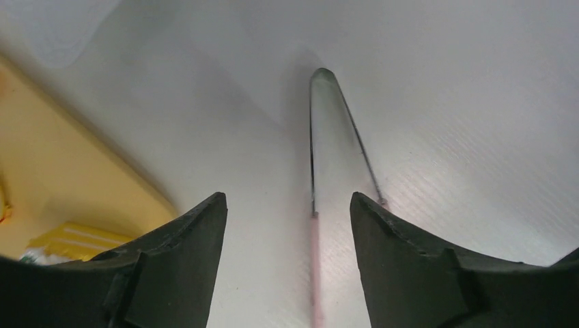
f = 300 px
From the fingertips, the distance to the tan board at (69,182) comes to 17 cm.
